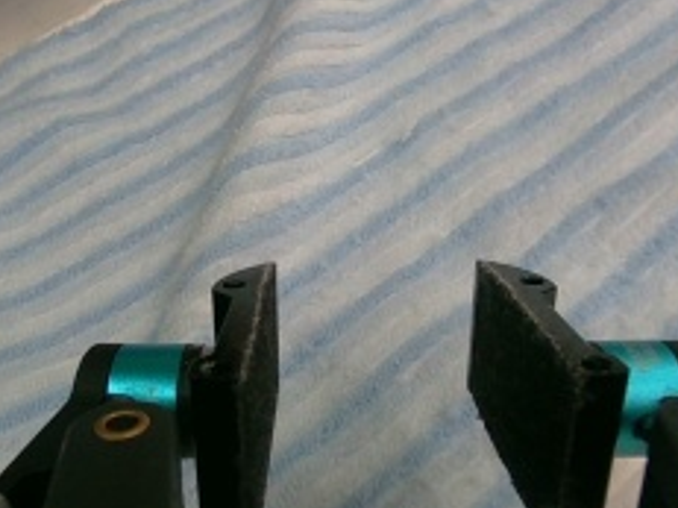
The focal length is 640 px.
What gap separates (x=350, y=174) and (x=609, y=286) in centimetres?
7.8

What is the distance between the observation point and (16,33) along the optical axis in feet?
0.856

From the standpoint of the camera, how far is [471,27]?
0.769 feet

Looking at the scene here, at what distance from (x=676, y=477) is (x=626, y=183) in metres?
0.136

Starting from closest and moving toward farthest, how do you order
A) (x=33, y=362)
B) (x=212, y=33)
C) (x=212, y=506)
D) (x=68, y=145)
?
1. (x=212, y=506)
2. (x=33, y=362)
3. (x=68, y=145)
4. (x=212, y=33)

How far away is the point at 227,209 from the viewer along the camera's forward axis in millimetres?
189

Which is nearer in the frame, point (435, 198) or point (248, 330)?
point (248, 330)

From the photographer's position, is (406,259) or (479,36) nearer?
(406,259)

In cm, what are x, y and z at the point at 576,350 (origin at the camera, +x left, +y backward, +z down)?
(-2.8, -7.6, 1.2)

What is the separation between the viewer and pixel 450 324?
0.521 ft

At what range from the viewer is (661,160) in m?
0.188

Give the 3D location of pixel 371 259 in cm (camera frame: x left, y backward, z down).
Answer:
(-0.9, -17.3, 0.2)

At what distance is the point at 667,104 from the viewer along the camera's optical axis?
0.202m

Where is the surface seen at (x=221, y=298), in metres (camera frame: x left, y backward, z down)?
(0.018, -0.095, 0.007)

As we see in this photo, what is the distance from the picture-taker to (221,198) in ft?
0.632

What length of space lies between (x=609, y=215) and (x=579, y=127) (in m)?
0.036

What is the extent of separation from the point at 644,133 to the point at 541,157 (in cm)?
3.2

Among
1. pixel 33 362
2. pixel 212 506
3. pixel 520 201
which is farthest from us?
pixel 520 201

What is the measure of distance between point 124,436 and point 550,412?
0.164 ft

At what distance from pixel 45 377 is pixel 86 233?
0.048 meters

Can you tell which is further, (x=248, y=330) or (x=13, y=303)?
(x=13, y=303)

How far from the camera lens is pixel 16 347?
0.165 meters

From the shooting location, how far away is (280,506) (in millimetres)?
134
